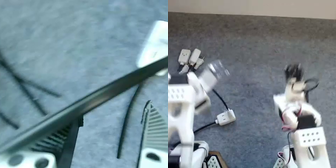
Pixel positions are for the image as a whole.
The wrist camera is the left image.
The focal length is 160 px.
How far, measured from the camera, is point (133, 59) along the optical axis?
18.1 centimetres

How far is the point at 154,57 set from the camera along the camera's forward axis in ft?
0.573

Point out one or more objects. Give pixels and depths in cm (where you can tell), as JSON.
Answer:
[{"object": "white socket", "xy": [161, 40], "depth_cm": 16.8}, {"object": "thin black cord", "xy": [124, 122]}, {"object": "black cable", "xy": [101, 95]}]

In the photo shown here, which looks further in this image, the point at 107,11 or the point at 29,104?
the point at 29,104

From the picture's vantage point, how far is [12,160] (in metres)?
0.073

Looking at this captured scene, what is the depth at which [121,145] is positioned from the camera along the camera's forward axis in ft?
0.718

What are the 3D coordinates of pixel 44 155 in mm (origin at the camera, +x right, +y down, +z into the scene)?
(-18, 33, 75)

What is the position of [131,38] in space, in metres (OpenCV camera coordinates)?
(0.053, -0.050, 0.175)

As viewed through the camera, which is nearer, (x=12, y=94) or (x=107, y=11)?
(x=107, y=11)

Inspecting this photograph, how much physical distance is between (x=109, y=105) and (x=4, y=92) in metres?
0.146

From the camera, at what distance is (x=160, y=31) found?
16.6 cm

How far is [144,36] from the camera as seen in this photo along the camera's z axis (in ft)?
0.561

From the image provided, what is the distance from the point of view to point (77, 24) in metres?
0.182

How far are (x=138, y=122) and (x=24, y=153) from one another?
0.162m

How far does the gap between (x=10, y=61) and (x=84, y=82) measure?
0.100 meters

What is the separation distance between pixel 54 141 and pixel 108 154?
0.534ft

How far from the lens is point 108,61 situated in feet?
0.615
